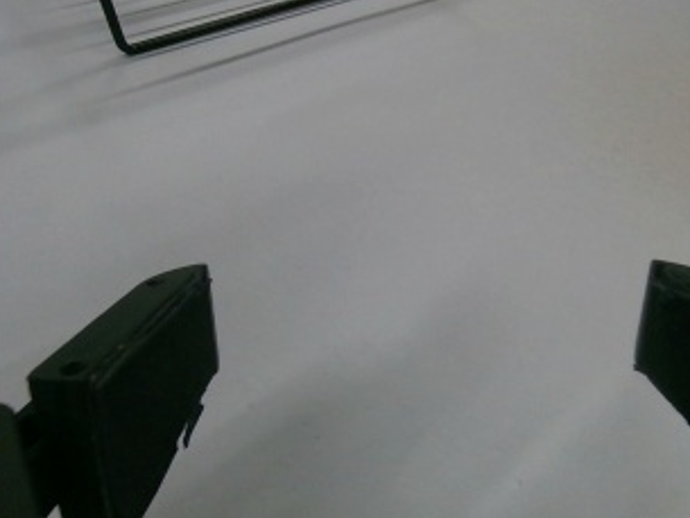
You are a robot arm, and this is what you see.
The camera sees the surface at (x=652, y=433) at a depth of 13.4 centimeters.
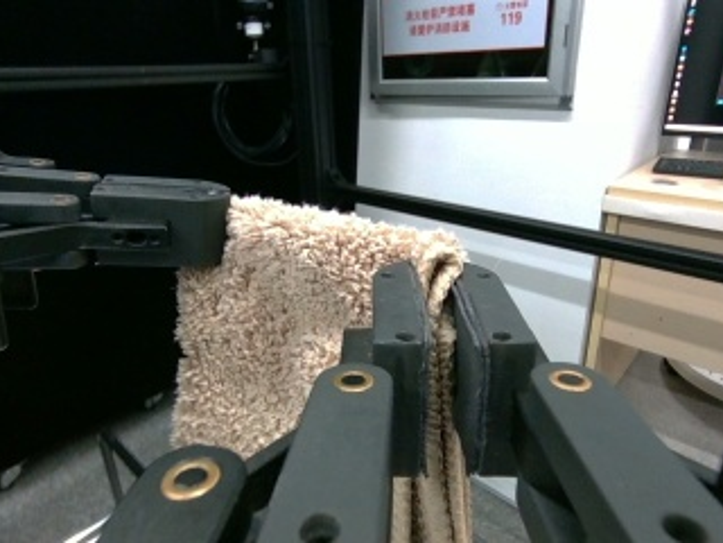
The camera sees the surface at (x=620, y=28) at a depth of 105.9 centimeters.
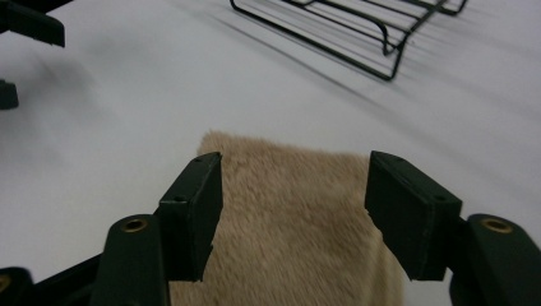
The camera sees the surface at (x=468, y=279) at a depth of 6.4 centimeters.
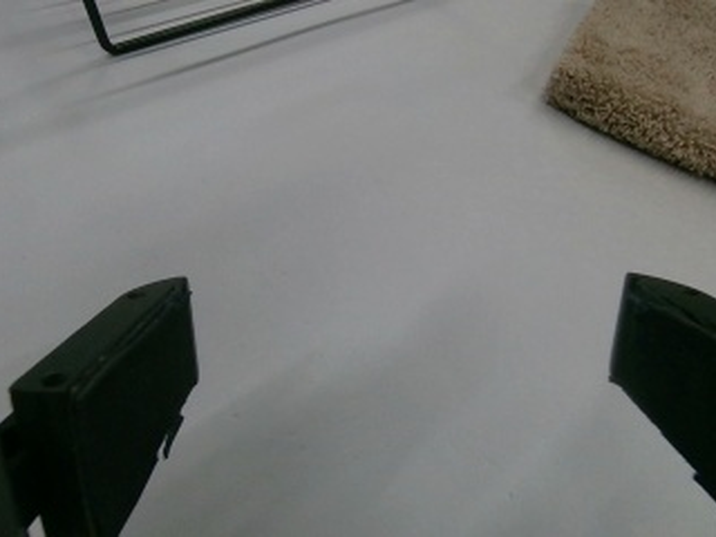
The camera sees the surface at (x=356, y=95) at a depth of 21.1 centimeters.
